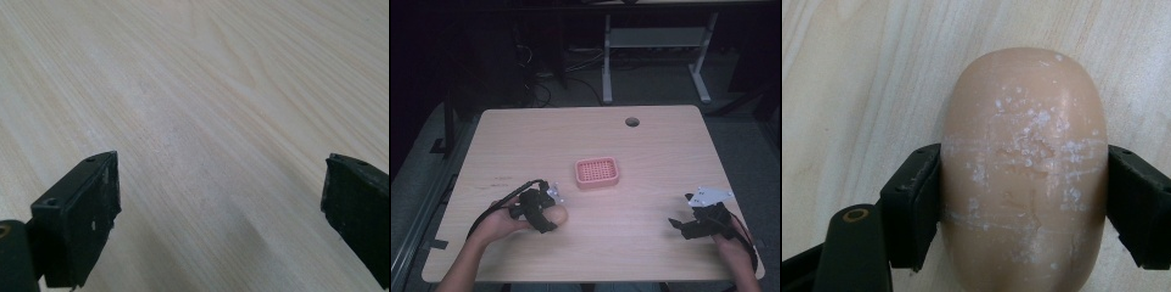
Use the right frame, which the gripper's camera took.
**Given 0.1m, is the soap at pixel column 1023, row 164 nearer the camera than that? Write 1 for yes and 0 for no.**
1

**What depth does the camera see the surface at column 1067, row 176 at? Use a full sentence.**
Measured from the camera, the surface at column 1067, row 176 is 0.072m away.

**If I'm looking through this camera, how far away is the surface at column 1075, row 278? Use a full sentence.**
The depth at the surface at column 1075, row 278 is 0.075m.

**How far into the scene is the surface at column 919, row 212, counting from the camera? Use a full sentence.**
Measured from the camera, the surface at column 919, row 212 is 0.072m away.

